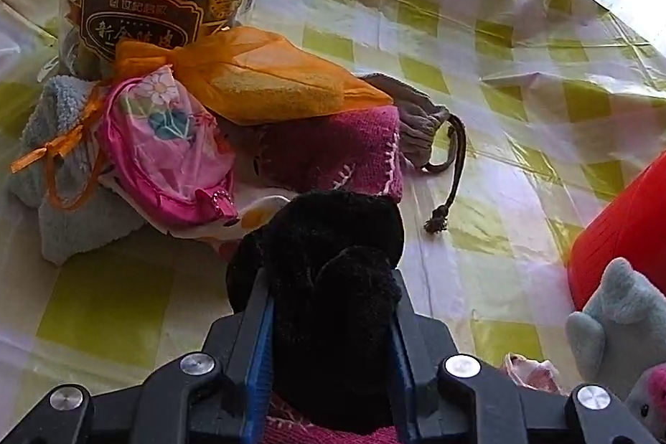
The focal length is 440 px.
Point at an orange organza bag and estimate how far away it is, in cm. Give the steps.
Location: (263, 78)
Endpoints: (252, 26), (252, 125)
Span in pixels = 125 - 26 = 99 px
Actual span ~ 5.3 cm
Distance from the camera = focal length * actual span / span in pixels = 440 * 5.3 / 99 = 23.6 cm
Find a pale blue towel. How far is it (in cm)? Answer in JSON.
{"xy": [78, 229], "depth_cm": 17.6}
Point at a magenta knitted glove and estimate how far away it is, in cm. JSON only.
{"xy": [334, 150], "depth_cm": 23.5}
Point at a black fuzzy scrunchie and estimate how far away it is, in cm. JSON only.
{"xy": [327, 272], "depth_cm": 9.8}
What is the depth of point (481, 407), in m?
0.06
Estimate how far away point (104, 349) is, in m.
0.16
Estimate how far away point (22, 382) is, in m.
0.13
